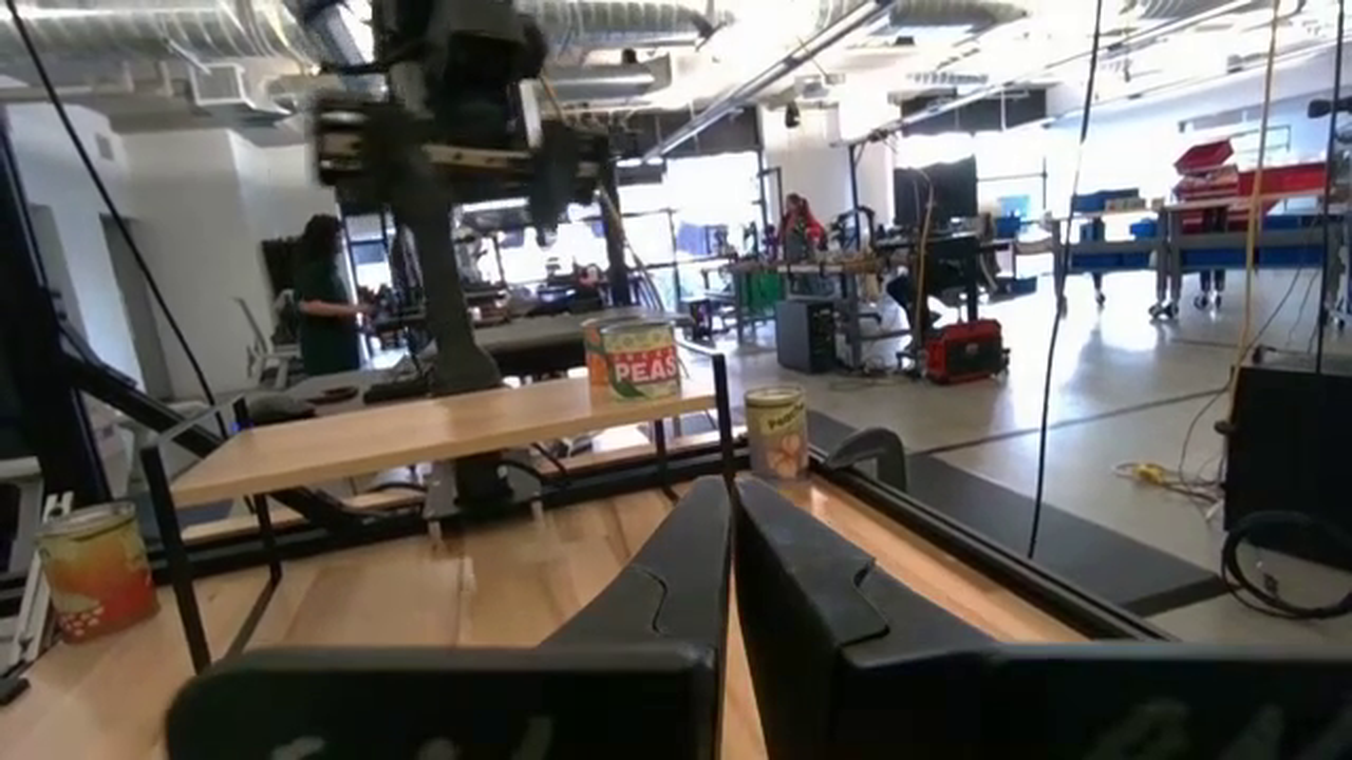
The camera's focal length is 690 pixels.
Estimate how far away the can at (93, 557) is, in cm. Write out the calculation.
Real size ≈ 10.6 cm
Edges: (81, 509), (112, 629)
Size in the image = √((112 − 81)² + (629 − 509)²) = 124 px
Depth = focal length × real size ÷ size in the image = 690 × 10.6 ÷ 124 = 59.0 cm
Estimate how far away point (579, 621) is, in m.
0.062
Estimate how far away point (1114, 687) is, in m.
0.035
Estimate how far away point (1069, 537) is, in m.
2.367
